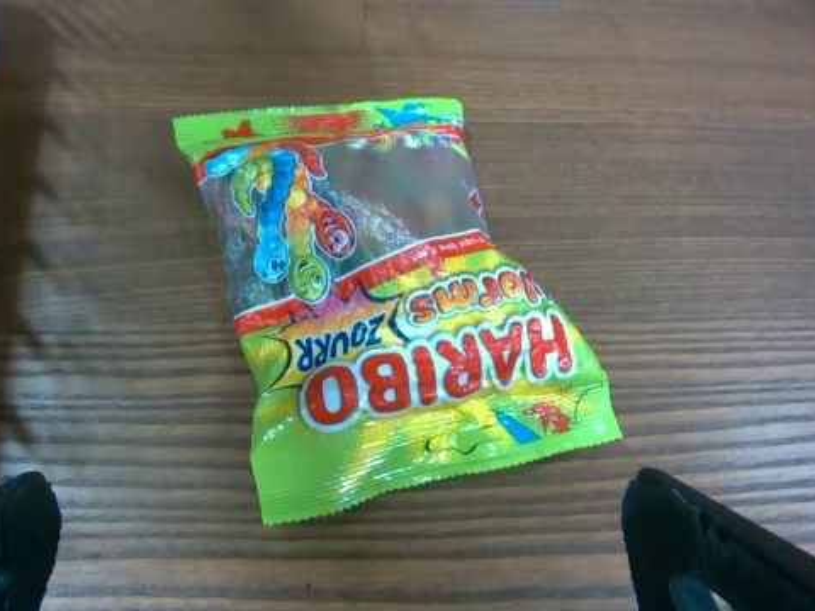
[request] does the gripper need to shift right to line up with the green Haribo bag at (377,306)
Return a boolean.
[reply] true
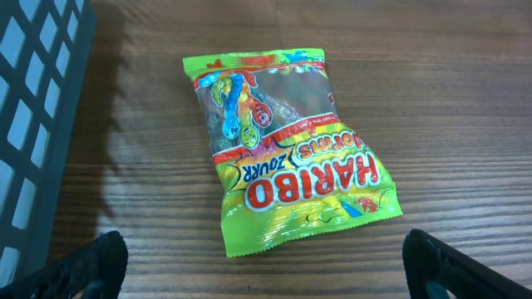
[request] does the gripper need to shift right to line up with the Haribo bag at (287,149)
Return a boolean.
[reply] true
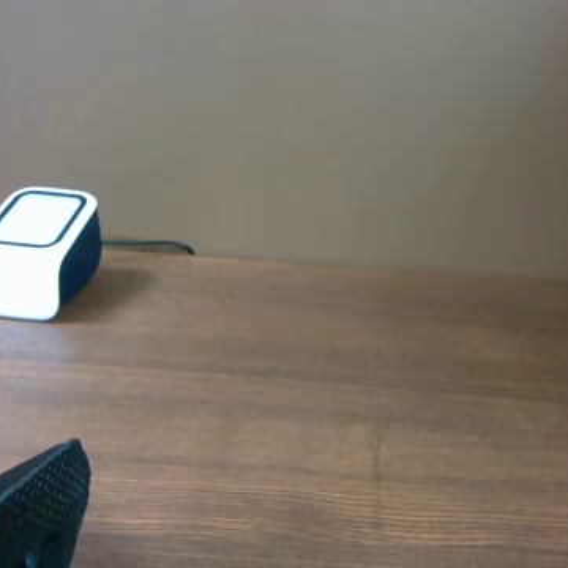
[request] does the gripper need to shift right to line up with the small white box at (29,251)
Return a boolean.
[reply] false
